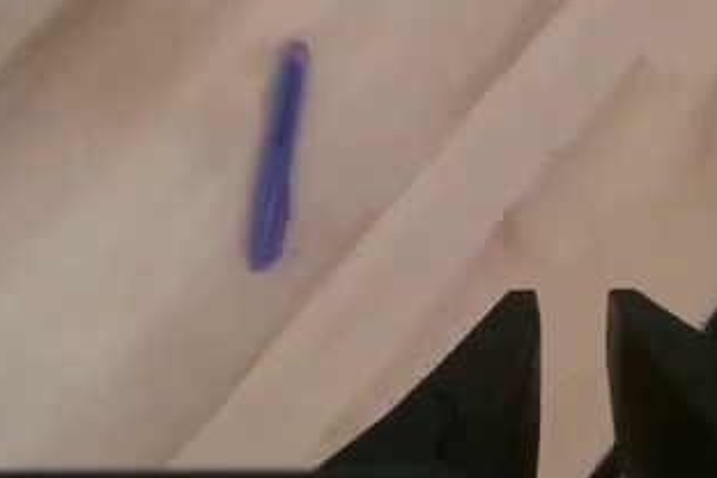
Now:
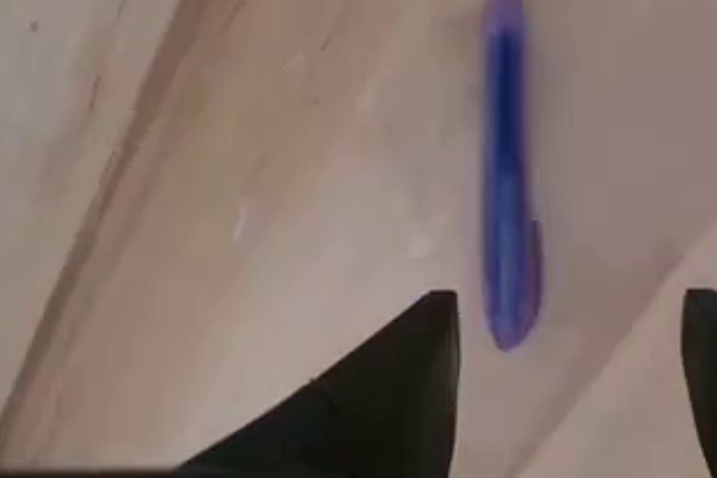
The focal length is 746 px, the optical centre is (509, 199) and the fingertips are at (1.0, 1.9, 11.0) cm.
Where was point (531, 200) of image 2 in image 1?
[291, 171]
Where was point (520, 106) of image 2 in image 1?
[294, 111]
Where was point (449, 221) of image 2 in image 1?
[232, 176]
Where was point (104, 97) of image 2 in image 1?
out of view
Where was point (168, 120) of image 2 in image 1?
[30, 79]
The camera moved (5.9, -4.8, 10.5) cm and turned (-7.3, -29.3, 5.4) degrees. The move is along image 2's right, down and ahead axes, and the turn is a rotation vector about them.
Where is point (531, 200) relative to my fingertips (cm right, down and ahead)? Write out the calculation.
Same point in image 1: (291, 171)
Lens distortion: small
Corrected for the turn = (291, 171) rotated by (7.3, 29.3, -5.4) degrees = (675, 76)
Disparity in x = 675 - 531 = 144 px
Pixels from centre = 675 - 509 = 166 px
Depth = (focal length × move right - pixels from centre × move ahead) / disparity = (746 × 5.9 - 166 × 10.5) / 144 = (4401.4 - 1743) / 144 = 2658.4 / 144 = 18.5 cm
Right of the camera = (x - centre x) × depth / focal length = (531 - 509) × 18.5 / 746 = 0.5 cm
Down from the camera = (y - centre y) × depth / focal length = (200 - 199) × 18.5 / 746 = 0.0 cm
From the fingertips = (right, down, depth) - fingertips = (0.5, 0.0, 18.5) - (1.0, 1.9, 11.0) = (-0.5, -1.9, 7.5) cm
Would the fingertips close on that exact spot? no
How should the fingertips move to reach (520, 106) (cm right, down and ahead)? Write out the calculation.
Same point in image 1: (294, 111)
Lens distortion: small
Corrected for the turn = (294, 111) rotated by (7.3, 29.3, -5.4) degrees = (672, 16)
Disparity in x = 672 - 520 = 152 px
Pixels from centre = 672 - 509 = 163 px
Depth = (focal length × move right - pixels from centre × move ahead) / disparity = (746 × 5.9 - 163 × 10.5) / 152 = (4401.4 - 1711.5) / 152 = 2689.9 / 152 = 17.7 cm
Right of the camera = (x - centre x) × depth / focal length = (520 - 509) × 17.7 / 746 = 0.3 cm
Down from the camera = (y - centre y) × depth / focal length = (106 - 199) × 17.7 / 746 = -2.2 cm
From the fingertips = (right, down, depth) - fingertips = (0.3, -2.2, 17.7) - (1.0, 1.9, 11.0) = (-0.7, -4.1, 6.7) cm
Would the fingertips close on that exact spot? no
